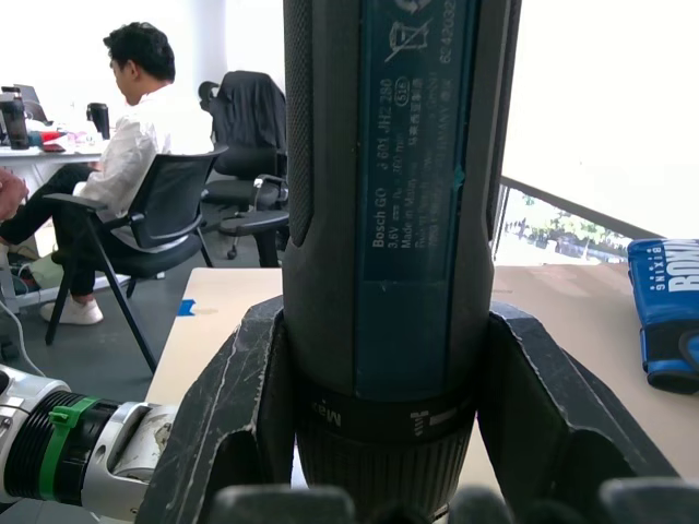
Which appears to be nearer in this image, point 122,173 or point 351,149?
point 351,149

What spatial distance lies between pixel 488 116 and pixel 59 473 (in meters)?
0.265

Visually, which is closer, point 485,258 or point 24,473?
point 485,258

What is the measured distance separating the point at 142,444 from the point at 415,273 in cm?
23.1

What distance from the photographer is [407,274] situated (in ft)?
0.212

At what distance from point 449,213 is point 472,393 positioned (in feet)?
0.119

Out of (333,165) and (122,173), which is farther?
(122,173)

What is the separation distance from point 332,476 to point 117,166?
1.530 m

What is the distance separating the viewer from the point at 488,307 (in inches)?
2.96

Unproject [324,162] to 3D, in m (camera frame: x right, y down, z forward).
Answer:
(-0.004, -0.014, 0.062)

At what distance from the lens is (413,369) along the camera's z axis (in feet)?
0.229

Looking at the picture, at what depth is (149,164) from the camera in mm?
1387

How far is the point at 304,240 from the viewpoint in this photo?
0.220 feet

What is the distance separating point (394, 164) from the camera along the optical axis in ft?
0.198

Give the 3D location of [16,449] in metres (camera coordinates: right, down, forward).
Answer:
(-0.173, 0.097, 0.217)

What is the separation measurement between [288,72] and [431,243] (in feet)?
0.109

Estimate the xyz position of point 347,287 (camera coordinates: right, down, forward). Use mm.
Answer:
(-1, 4, 66)

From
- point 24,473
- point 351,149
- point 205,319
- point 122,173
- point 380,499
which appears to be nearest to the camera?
point 351,149

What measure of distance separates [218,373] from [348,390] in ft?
0.069

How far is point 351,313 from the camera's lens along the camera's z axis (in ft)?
0.219

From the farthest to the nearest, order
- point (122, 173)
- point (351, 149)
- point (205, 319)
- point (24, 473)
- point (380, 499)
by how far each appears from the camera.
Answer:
1. point (122, 173)
2. point (205, 319)
3. point (24, 473)
4. point (380, 499)
5. point (351, 149)

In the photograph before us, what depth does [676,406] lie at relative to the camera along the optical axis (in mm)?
429

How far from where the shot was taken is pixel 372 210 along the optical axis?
6.2cm
